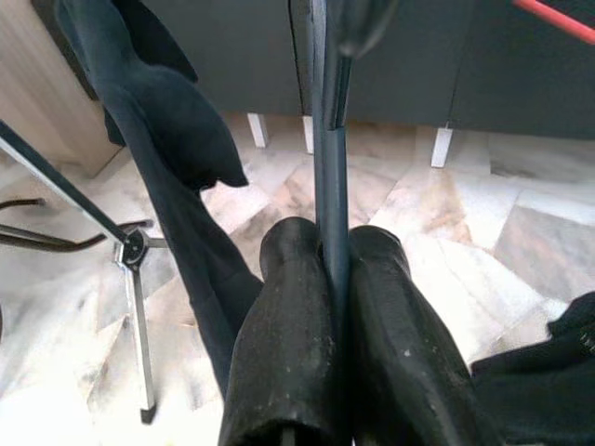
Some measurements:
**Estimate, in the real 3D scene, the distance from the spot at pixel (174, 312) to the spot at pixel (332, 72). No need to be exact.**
0.98 metres

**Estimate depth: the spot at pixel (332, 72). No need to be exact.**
0.07 metres

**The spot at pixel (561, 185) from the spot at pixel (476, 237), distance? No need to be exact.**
0.33 metres

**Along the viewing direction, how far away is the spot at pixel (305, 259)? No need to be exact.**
0.08 metres

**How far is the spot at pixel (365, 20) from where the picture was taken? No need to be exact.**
0.06 metres

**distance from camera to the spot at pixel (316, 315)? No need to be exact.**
0.06 metres

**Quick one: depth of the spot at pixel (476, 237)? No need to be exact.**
0.99 metres

